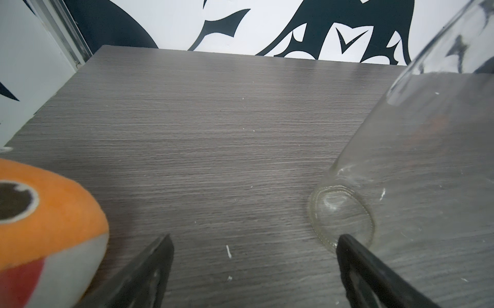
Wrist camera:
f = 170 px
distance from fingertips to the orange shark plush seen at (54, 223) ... 11.0 cm
